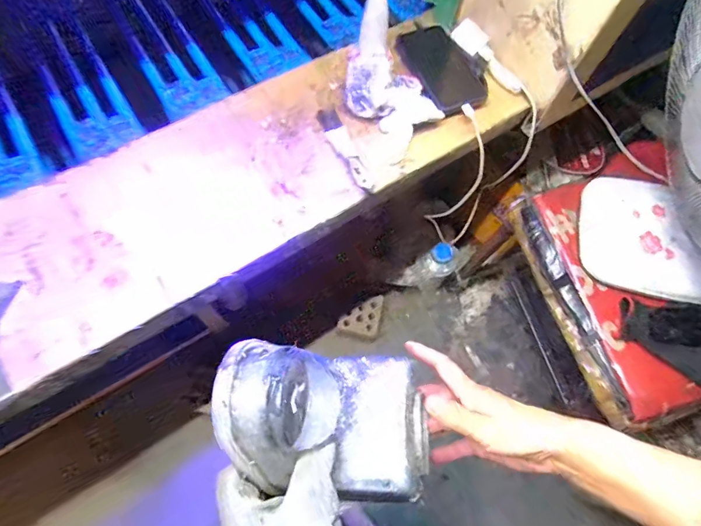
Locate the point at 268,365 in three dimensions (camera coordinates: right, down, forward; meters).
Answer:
(-0.054, 0.068, 0.278)

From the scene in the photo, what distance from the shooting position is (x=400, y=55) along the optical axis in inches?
25.39

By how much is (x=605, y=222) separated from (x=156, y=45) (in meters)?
0.80

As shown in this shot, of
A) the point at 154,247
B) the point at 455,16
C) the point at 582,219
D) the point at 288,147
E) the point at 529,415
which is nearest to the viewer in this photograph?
the point at 529,415

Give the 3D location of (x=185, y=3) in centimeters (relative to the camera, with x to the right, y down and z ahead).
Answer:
(-27.2, -42.8, 69.3)

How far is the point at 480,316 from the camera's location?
1.20m

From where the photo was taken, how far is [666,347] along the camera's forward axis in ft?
2.24

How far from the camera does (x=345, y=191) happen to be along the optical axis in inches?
21.09

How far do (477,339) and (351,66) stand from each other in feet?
2.90

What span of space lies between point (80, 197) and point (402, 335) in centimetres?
86.1

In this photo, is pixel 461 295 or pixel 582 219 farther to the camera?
pixel 461 295

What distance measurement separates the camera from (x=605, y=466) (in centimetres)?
31.5

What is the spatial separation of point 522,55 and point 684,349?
20.58 inches

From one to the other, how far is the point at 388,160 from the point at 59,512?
124.1cm

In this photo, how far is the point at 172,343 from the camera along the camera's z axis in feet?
1.70

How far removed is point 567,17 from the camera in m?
0.50

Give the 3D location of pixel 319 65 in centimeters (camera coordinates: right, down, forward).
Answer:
(-4.6, -29.5, 62.7)

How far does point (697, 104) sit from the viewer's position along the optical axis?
469mm

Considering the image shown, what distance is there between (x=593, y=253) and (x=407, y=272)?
18.21 inches

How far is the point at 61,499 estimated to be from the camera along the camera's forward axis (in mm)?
1096

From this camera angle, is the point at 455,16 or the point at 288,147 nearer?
the point at 288,147

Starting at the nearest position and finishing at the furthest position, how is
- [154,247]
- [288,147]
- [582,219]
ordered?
1. [154,247]
2. [288,147]
3. [582,219]

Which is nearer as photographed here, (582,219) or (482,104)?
(482,104)
